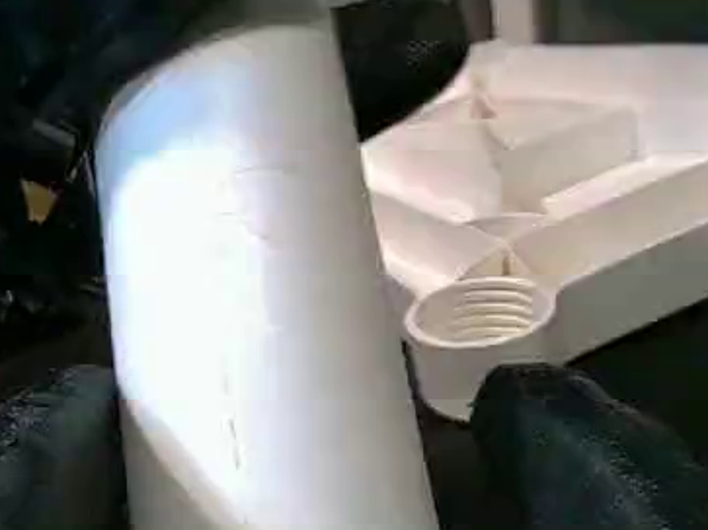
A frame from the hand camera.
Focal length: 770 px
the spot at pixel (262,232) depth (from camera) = 9.0 centimeters
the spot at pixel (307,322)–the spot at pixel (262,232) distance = 1.2 centimeters
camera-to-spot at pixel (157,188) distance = 9.5 centimeters
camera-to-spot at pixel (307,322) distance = 8.7 centimeters
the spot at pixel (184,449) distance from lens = 8.2 centimeters
